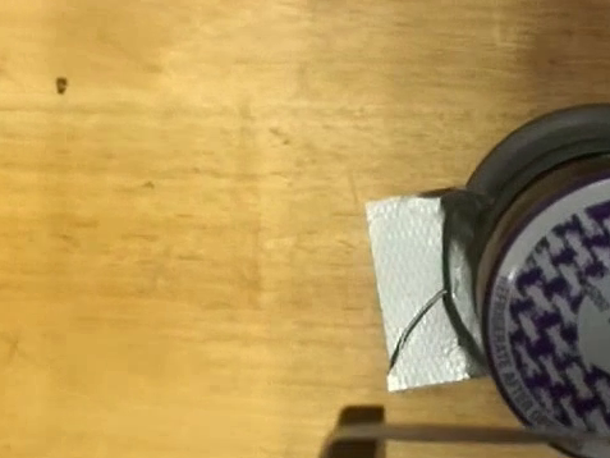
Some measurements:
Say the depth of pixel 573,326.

Estimated at 7.8 inches.

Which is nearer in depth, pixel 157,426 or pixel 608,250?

The closer one is pixel 608,250.

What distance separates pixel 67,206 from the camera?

Depth: 14.8 inches.

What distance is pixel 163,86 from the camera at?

Somewhere near 14.3 inches.

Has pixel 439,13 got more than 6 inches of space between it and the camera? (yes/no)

Yes

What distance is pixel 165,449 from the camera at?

Close to 14.9 inches.

